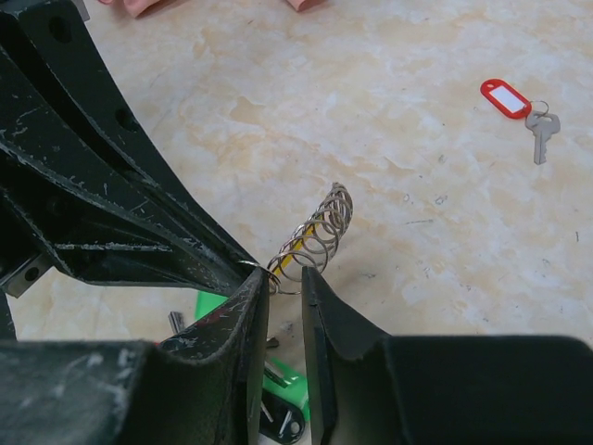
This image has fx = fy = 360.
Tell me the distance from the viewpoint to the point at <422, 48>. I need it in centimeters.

approximately 34.8 centimeters

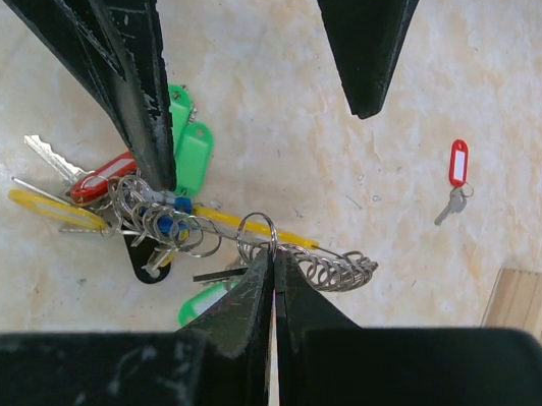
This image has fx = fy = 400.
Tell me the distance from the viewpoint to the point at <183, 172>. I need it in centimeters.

approximately 24.8 centimeters

